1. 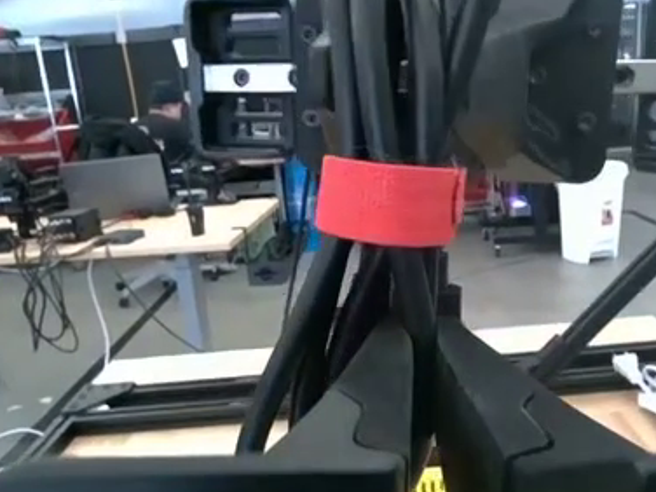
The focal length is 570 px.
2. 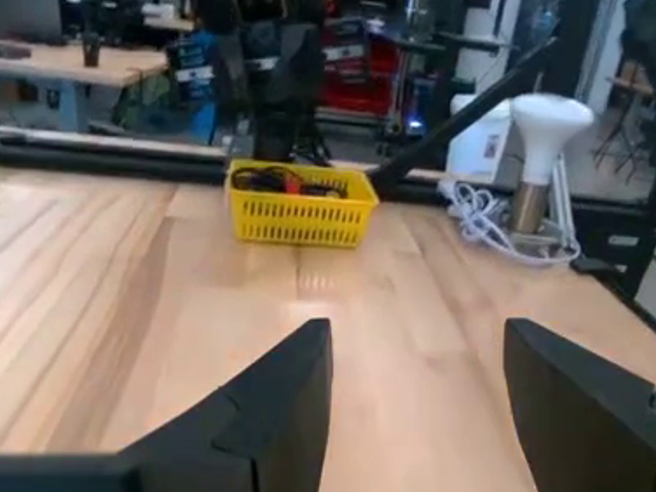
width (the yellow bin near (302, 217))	146 mm
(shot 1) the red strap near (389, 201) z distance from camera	91 mm
